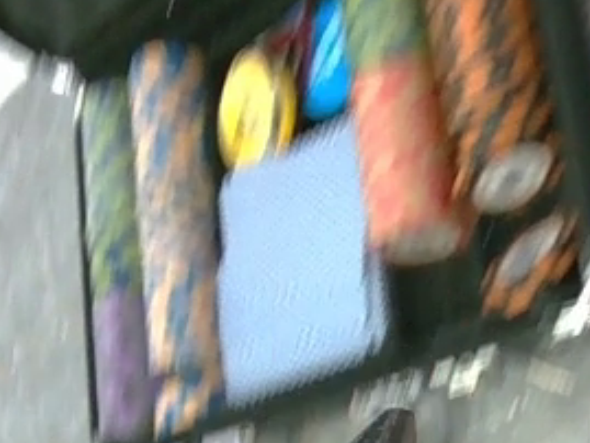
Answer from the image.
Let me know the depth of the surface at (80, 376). 0.581 m
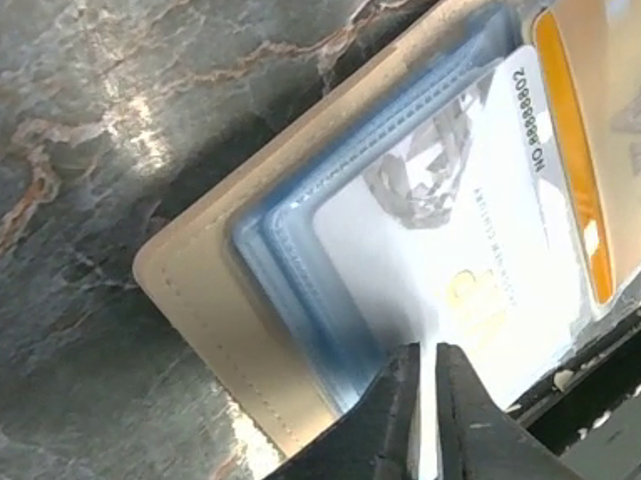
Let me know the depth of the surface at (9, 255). 0.110 m
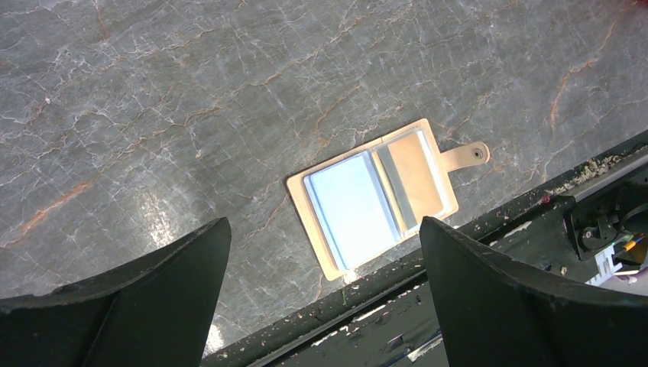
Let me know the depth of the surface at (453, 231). 0.121 m
